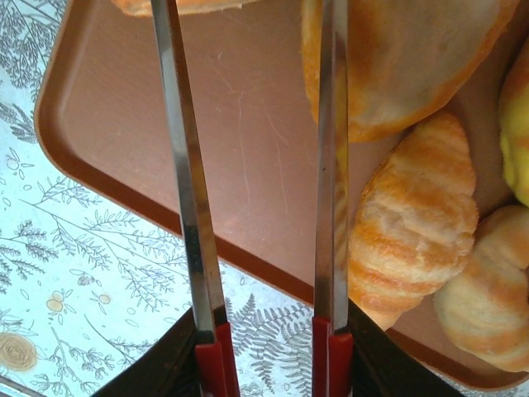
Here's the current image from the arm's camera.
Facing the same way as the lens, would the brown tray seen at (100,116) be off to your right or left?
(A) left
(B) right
A
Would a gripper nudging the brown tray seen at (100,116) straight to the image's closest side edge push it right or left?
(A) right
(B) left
B
